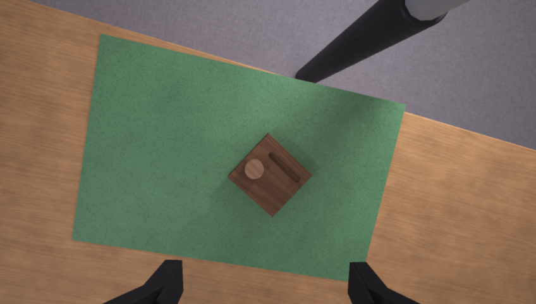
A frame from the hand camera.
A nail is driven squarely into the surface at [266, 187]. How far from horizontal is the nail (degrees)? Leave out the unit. 90
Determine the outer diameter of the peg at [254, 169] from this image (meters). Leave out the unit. 0.03
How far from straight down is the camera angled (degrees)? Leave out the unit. 9
